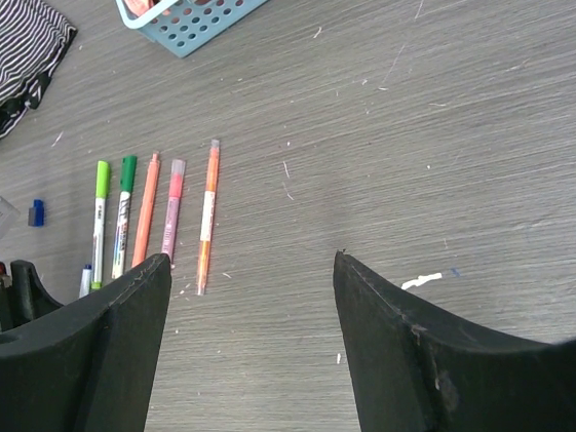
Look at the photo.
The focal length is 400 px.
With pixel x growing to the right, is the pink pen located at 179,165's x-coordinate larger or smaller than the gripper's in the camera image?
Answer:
Smaller
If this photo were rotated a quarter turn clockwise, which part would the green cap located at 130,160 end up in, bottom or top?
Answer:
Top
